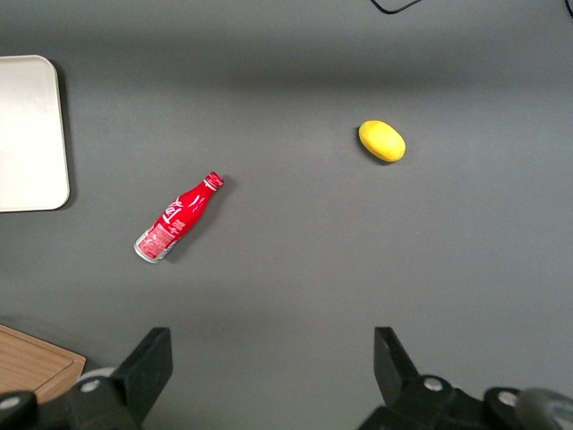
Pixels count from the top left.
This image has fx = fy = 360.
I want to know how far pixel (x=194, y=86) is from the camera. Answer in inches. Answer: About 22 inches.
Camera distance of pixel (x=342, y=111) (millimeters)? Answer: About 576 millimeters.
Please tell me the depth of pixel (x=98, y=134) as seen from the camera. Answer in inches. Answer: About 23 inches.
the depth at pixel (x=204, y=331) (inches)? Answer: About 24 inches.
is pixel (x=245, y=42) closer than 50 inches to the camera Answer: Yes.
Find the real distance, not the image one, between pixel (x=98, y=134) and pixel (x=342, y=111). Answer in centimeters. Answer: About 40 centimeters.
